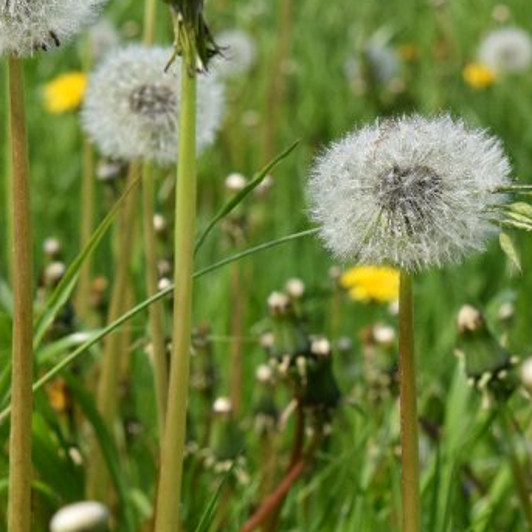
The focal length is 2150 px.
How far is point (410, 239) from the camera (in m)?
0.458
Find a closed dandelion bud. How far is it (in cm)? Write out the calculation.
Location: (483, 355)
Opposite edges: (461, 306), (503, 400)
Apparent size = √((503 - 461)² + (400 - 306)²) = 103 px
Real size ≈ 2.6 cm
Depth = focal length · real size / apparent size = 2150 · 2.6 / 103 = 54.3 cm
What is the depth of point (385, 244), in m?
0.460
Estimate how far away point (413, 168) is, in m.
0.462
